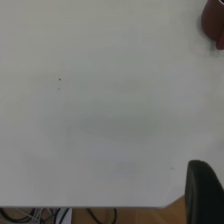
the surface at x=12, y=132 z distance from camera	0.490 meters.
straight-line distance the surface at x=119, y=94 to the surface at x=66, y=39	0.162 meters.
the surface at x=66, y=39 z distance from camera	0.577 meters.
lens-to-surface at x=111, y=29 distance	0.589 meters.
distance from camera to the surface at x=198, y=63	0.551 meters.
